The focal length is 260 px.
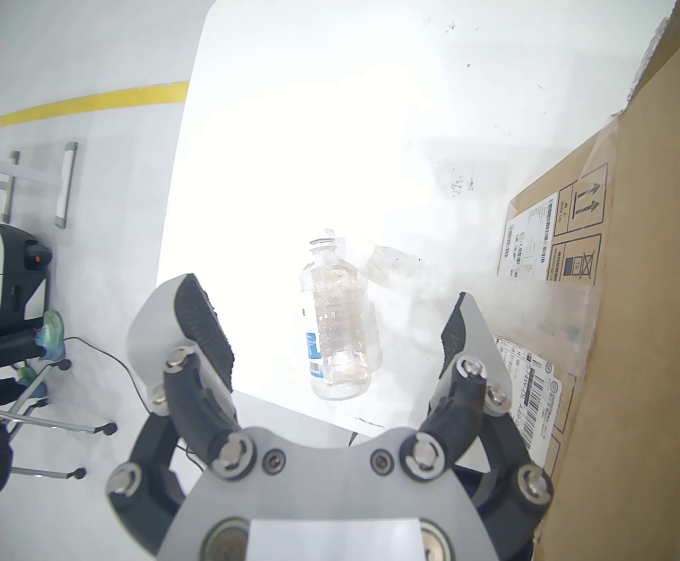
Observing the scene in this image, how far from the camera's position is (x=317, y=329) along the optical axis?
10.22 inches

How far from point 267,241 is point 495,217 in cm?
27.5

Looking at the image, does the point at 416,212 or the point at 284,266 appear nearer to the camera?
the point at 416,212

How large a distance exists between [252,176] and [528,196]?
32.0 cm

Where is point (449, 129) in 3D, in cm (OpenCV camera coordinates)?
(13.4, -17.4, 28.1)

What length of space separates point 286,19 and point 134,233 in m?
1.210

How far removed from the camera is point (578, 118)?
0.801ft

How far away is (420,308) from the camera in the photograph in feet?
0.960

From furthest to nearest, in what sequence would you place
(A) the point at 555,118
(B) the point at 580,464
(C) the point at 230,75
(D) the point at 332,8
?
(C) the point at 230,75, (D) the point at 332,8, (A) the point at 555,118, (B) the point at 580,464

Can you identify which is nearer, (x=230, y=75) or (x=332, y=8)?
(x=332, y=8)

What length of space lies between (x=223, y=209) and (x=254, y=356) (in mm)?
214

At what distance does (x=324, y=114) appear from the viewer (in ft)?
1.047

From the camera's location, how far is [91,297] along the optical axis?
48.73 inches

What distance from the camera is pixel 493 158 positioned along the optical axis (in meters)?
0.269

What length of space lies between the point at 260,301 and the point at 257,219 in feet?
0.370

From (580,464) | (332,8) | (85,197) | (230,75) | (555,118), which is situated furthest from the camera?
(85,197)

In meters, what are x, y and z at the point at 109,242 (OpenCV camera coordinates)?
(-1.101, -0.201, 1.205)

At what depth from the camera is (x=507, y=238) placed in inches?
9.96

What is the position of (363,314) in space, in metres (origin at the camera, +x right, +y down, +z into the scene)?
(0.039, 0.039, 0.310)

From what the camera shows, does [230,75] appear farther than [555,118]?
Yes

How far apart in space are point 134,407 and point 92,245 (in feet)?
2.760

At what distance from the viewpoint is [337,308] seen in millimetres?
266

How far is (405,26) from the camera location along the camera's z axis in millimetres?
289
